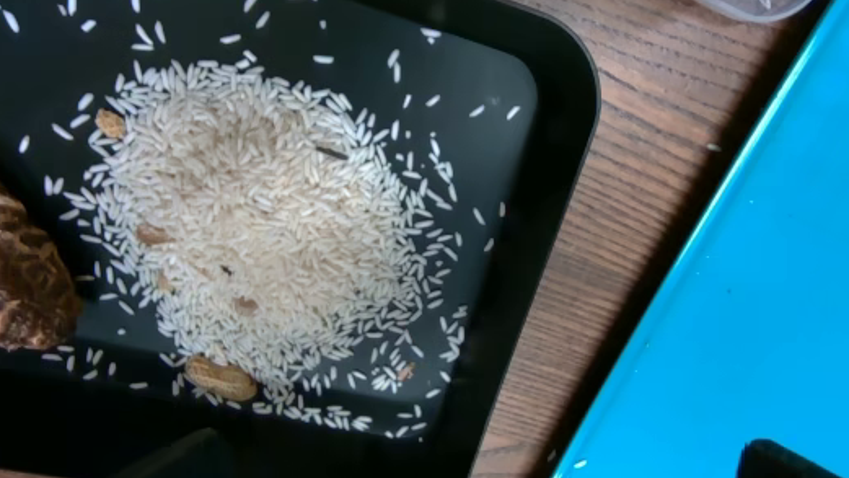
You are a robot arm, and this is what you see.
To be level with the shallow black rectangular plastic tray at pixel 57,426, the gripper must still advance 3.2 inches.
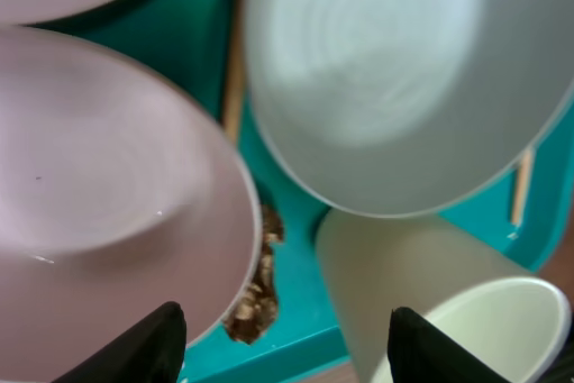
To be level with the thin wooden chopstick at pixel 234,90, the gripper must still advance 2.8 inches.
